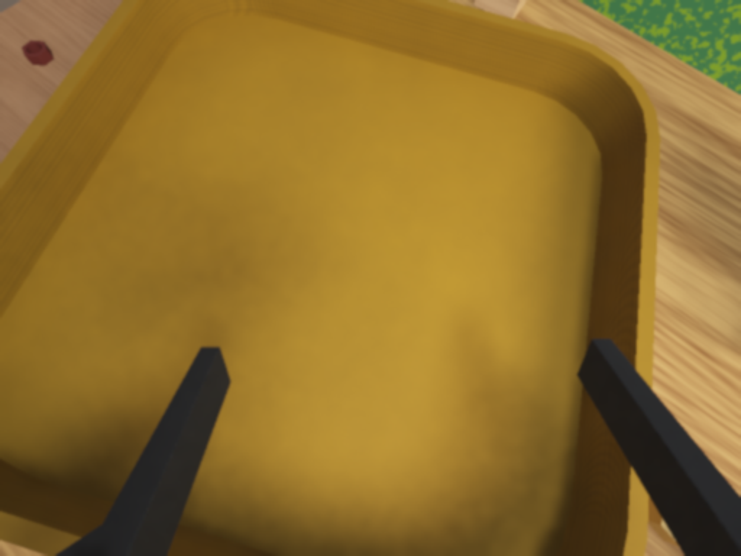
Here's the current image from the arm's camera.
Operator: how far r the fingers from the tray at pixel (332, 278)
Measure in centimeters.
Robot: 9.6 centimeters
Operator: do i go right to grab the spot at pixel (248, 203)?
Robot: No
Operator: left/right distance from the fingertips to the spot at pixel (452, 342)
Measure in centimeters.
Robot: Right by 3.2 centimeters
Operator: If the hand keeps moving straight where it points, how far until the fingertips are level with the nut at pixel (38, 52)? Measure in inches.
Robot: 7.5 inches
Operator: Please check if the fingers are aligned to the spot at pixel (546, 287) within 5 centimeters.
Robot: No
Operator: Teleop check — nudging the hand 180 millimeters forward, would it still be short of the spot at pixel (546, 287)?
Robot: No
